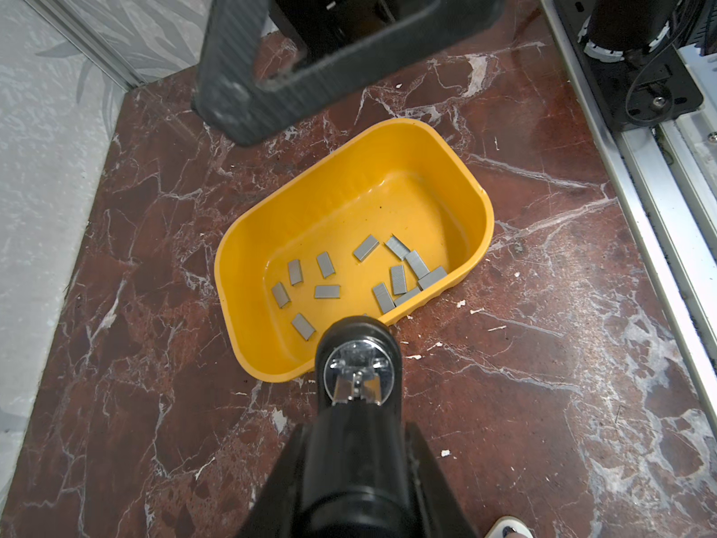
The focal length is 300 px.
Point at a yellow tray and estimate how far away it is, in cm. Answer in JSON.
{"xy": [351, 153], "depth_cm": 30.2}
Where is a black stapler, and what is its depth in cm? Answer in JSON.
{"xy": [357, 373], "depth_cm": 10.9}
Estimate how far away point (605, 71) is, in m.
0.297
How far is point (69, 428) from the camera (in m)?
0.370
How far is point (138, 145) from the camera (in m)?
0.524
